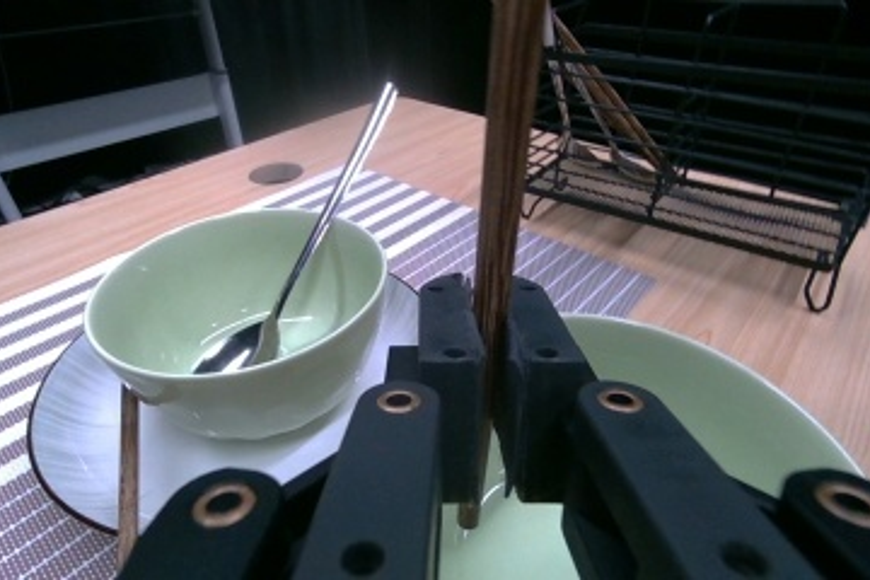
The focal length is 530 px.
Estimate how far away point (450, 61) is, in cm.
140.5
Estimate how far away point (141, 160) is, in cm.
201.6
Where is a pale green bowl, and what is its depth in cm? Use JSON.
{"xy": [196, 283], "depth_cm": 25.9}
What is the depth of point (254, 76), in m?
2.116
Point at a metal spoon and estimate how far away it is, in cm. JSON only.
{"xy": [250, 346], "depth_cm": 23.8}
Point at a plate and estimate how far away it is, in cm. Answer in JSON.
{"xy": [73, 414], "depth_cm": 23.0}
